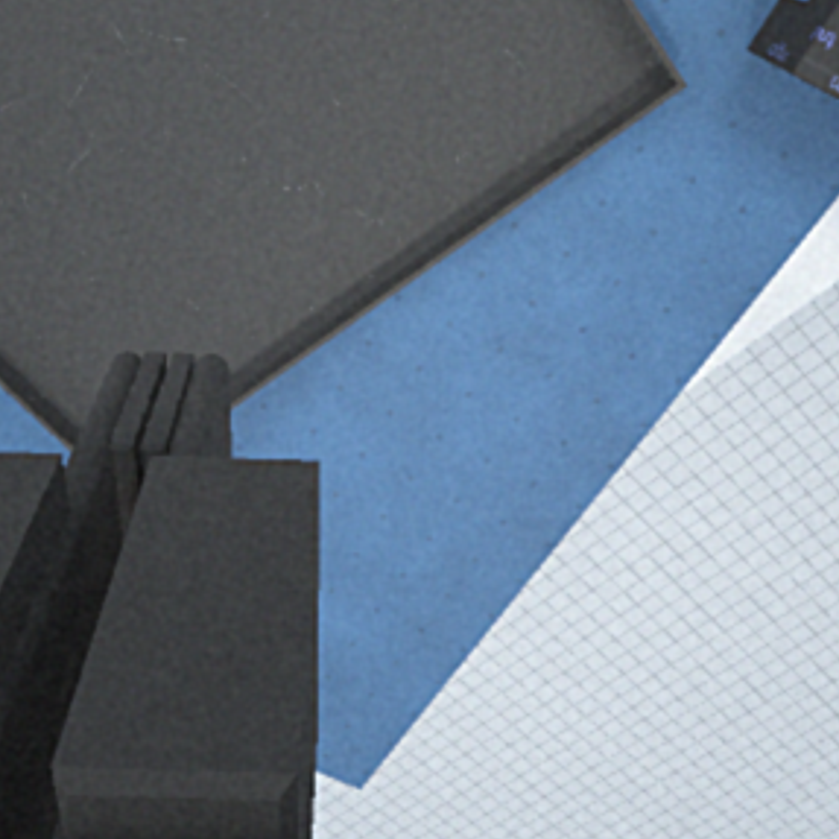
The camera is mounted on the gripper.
the surface at [758, 133] horizontal offset from tool tip (centimeters; count right as positive): 16.6
forward gap from fingertips along the gripper's pointing direction to the tray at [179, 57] (centimeters): 26.3
the surface at [673, 133] left-right relation to gripper: right
the surface at [796, 144] approach depth from the fingertips (centimeters): 26.1
the surface at [796, 144] left/right from fingers (centimeters; count right as positive): 18.0
